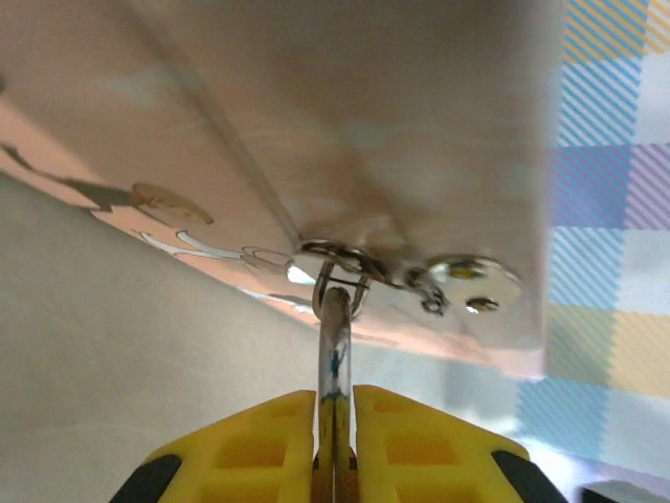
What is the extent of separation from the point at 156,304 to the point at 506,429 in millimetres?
516

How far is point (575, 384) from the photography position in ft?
1.524

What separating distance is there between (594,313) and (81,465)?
0.501 metres

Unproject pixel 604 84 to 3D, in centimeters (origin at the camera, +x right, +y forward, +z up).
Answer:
(29.1, 42.9, 17.8)

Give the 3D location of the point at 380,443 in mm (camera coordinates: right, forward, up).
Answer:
(9, 68, -32)

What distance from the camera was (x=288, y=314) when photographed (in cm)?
16.3

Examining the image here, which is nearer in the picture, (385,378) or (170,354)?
(170,354)

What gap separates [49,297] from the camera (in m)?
0.084

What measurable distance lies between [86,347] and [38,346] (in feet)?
0.034

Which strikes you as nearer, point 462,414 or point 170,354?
point 170,354

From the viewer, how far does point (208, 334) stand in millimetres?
127

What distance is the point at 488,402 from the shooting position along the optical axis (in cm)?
51.0

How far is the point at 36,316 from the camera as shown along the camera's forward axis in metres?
0.082

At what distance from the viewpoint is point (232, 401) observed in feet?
0.457

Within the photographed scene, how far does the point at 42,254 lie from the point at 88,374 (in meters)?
0.030

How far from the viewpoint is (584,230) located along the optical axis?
17.66 inches

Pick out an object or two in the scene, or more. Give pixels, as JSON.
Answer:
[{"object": "small ring", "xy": [318, 298]}]

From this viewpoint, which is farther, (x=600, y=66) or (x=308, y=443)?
(x=600, y=66)
